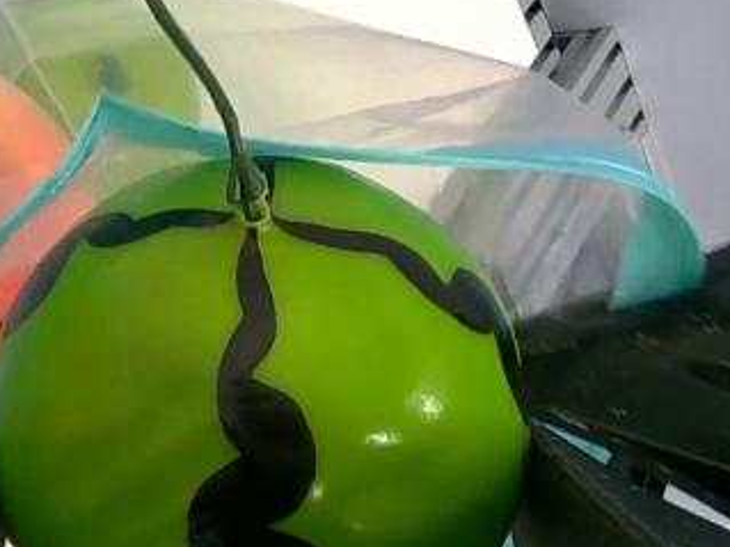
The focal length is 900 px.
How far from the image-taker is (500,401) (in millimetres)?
123

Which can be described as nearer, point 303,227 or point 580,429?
point 303,227

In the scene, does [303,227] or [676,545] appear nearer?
[676,545]

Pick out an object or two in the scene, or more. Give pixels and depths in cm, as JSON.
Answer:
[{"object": "toy watermelon", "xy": [257, 454], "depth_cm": 10.7}]

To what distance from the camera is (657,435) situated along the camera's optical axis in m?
0.171

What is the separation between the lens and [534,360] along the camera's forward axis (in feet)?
0.547

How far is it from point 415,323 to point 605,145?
56mm

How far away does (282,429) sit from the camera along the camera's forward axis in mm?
107

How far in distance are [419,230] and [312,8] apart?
337 mm

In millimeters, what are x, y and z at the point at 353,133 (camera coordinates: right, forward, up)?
(-2, 140, 22)

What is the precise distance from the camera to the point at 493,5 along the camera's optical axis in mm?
552

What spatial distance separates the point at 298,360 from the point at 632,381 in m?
0.080

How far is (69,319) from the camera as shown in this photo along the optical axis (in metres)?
0.113

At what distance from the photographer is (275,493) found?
10.7 cm

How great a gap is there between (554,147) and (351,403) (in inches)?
2.37

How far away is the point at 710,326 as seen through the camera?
0.155m

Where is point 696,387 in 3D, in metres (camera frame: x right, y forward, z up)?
(0.058, 0.162, -0.020)

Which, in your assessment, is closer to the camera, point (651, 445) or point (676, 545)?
point (676, 545)
